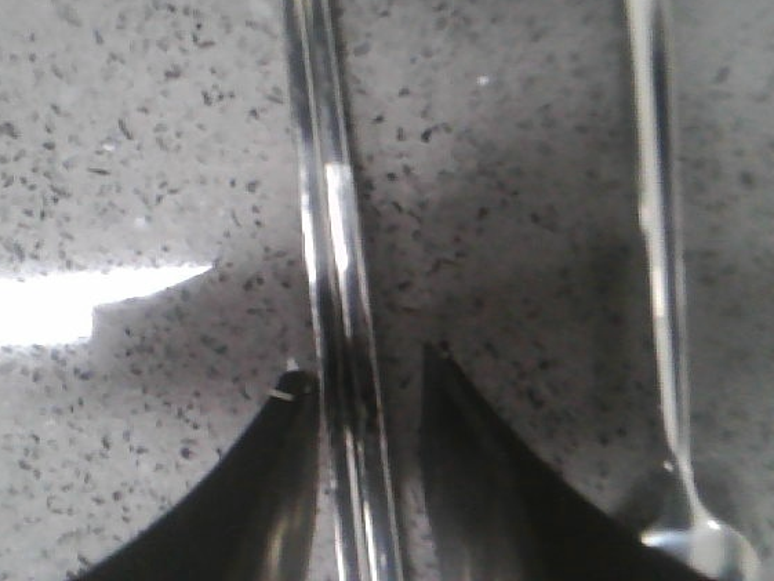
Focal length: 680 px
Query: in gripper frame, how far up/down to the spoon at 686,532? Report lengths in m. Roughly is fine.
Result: Move the gripper 0.04 m down.
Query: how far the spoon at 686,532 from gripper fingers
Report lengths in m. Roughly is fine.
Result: My estimate: 0.07 m.
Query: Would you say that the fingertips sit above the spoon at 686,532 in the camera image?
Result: Yes.
